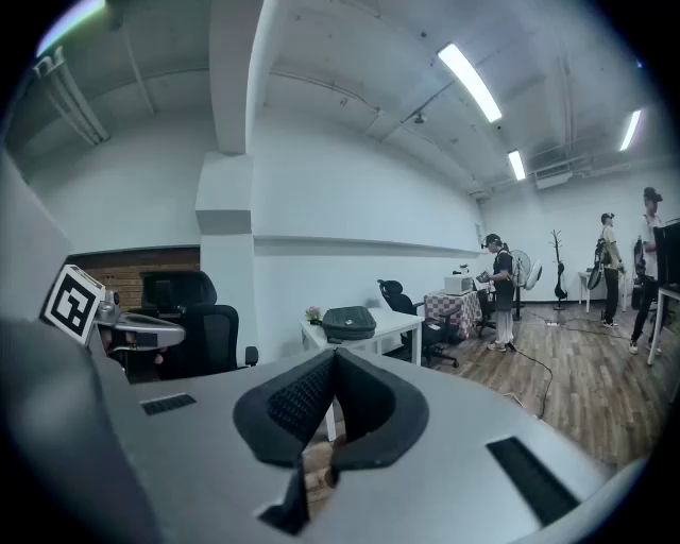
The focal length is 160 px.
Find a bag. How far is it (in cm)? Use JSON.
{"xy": [338, 325], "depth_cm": 84.1}
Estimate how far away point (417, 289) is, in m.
2.211
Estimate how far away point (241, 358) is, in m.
1.032
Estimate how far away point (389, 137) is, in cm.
184.2
